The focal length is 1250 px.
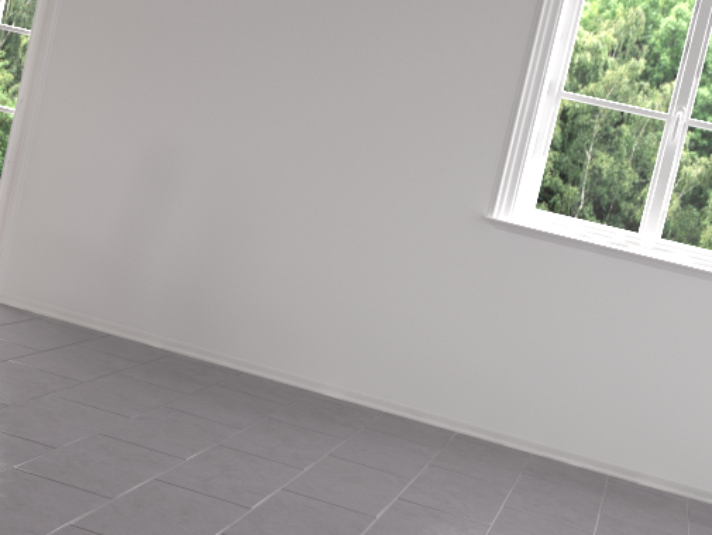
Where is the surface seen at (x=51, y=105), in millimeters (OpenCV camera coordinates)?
(-1301, -694, 5343)

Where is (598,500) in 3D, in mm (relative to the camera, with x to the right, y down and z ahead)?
(855, 819, 4422)

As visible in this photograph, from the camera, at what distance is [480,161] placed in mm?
4896

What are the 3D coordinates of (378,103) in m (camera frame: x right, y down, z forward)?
(0.09, -0.66, 4.99)

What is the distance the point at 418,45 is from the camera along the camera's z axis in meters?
4.93

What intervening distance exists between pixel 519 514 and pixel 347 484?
57 centimetres

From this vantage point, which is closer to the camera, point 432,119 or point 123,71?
point 432,119

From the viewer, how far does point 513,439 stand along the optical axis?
492 centimetres

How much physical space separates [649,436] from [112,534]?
7.98 feet

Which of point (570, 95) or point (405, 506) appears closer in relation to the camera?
point (405, 506)

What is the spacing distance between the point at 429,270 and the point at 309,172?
0.63 meters

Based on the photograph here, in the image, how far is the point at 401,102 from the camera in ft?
16.3

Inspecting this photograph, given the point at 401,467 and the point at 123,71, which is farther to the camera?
the point at 123,71

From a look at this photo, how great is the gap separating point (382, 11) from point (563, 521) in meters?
2.12

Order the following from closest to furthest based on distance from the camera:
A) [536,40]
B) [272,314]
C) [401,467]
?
[401,467] < [536,40] < [272,314]

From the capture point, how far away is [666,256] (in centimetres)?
491

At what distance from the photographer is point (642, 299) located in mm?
4772

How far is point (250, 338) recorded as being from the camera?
17.0ft

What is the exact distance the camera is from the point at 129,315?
5.31m

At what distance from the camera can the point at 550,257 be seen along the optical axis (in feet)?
15.9

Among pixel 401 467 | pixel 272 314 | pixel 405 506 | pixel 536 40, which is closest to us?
pixel 405 506

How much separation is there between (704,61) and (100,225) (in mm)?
2567

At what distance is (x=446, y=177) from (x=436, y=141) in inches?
5.7
